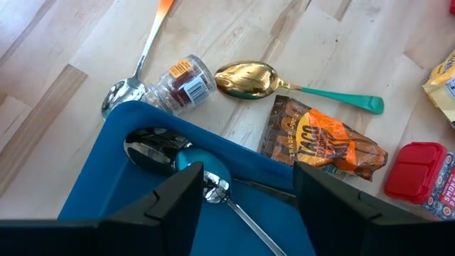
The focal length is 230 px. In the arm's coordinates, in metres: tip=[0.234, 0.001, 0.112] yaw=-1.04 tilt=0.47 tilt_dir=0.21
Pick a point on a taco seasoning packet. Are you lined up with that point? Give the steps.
Taco seasoning packet: at (323, 143)
Spot straight below the gripper: (223, 162)
Offset right in the picture ~ 0.103 m
Offset up in the picture ~ 0.017 m
Picture right, in the arm's axes = (cos(yaw), sin(yaw)) = (cos(-1.04), sin(-1.04)) = (0.506, -0.862)
Picture up, in the arm's axes = (-sin(yaw), cos(yaw)) = (0.862, 0.506)
Move = offset right * picture right + offset up * picture up = 0.103 * (0.506, -0.862) + 0.017 * (0.862, 0.506) = (0.067, -0.080) m
Goal = tip + move = (0.234, 0.001) + (0.067, -0.080) = (0.301, -0.079) m
Length of the move = sqrt(0.067**2 + (-0.080)**2) = 0.104 m
Lined up (within 0.02 m)? 0.104 >= 0.02, so no
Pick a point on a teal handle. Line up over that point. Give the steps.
Teal handle: at (341, 97)
Spot straight below the gripper: (223, 162)
Offset right in the picture ~ 0.133 m
Offset up in the picture ~ 0.068 m
Picture right, in the arm's axes = (cos(yaw), sin(yaw)) = (cos(-1.04), sin(-1.04)) = (0.506, -0.862)
Picture up, in the arm's axes = (-sin(yaw), cos(yaw)) = (0.862, 0.506)
Move = offset right * picture right + offset up * picture up = 0.133 * (0.506, -0.862) + 0.068 * (0.862, 0.506) = (0.126, -0.080) m
Goal = tip + move = (0.234, 0.001) + (0.126, -0.080) = (0.360, -0.079) m
Length of the move = sqrt(0.126**2 + (-0.080)**2) = 0.149 m
Already lined up (within 0.02 m)? 0.149 >= 0.02, so no
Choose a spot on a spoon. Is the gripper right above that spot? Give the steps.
Spoon: at (167, 151)
Spot straight below the gripper: (223, 162)
Offset right in the picture ~ -0.047 m
Offset up in the picture ~ 0.010 m
Picture right, in the arm's axes = (cos(yaw), sin(yaw)) = (cos(-1.04), sin(-1.04)) = (0.506, -0.862)
Picture up, in the arm's axes = (-sin(yaw), cos(yaw)) = (0.862, 0.506)
Move = offset right * picture right + offset up * picture up = -0.047 * (0.506, -0.862) + 0.010 * (0.862, 0.506) = (-0.015, 0.046) m
Goal = tip + move = (0.234, 0.001) + (-0.015, 0.046) = (0.219, 0.047) m
Length of the move = sqrt((-0.015)**2 + 0.046**2) = 0.048 m
Lined up (within 0.02 m)? 0.048 >= 0.02, so no
